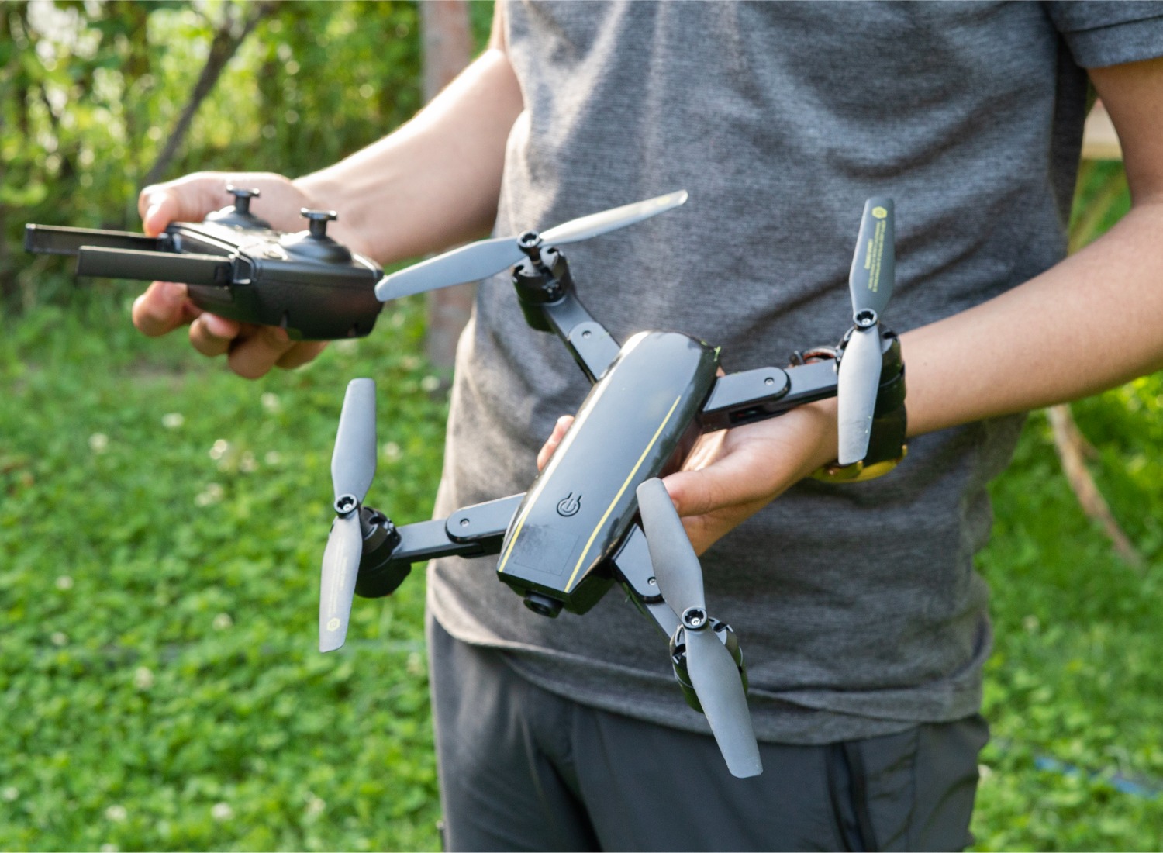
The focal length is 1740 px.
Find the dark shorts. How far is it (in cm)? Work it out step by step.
Pixel: (674, 776)
Edges: (437, 748), (972, 804)
Size in pixels = sqrt((972 - 437)**2 + (804 - 748)**2) = 538 px
Actual size ~ 25.8 cm
Distance from the camera = focal length * actual size / size in pixels = 1740 * 25.8 / 538 = 83.4 cm
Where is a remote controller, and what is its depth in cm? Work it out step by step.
Pixel: (237, 267)
Edges: (25, 232), (374, 291)
Size in pixels = sqrt((374 - 25)**2 + (291 - 232)**2) = 354 px
Actual size ~ 17.3 cm
Distance from the camera = focal length * actual size / size in pixels = 1740 * 17.3 / 354 = 85.0 cm
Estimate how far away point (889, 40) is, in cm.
78.2
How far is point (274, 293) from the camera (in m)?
0.841
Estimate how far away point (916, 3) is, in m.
0.768
